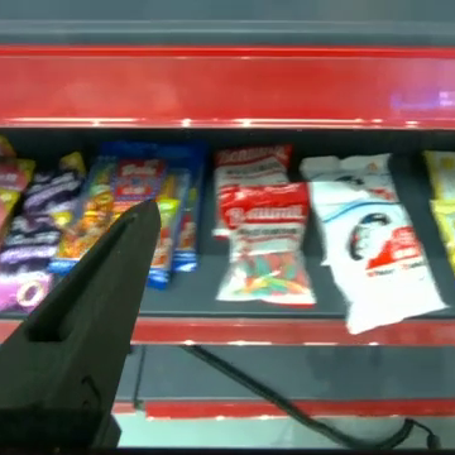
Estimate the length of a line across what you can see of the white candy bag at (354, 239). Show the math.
Actual size: about 11.8 cm
Edge pixels: (324, 250), (409, 221)
Apparent size = sqrt((409 - 324)^2 + (250 - 221)^2) = 90 px
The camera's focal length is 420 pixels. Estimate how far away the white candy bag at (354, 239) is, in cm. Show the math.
Depth = focal length * actual size / apparent size = 420 * 11.8 / 90 = 55.1 cm
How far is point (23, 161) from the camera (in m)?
0.674
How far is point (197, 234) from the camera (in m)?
0.602
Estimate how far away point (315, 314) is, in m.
0.544
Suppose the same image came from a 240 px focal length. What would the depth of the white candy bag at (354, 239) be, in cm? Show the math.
Depth = focal length * actual size / apparent size = 240 * 11.8 / 90 = 31.5 cm
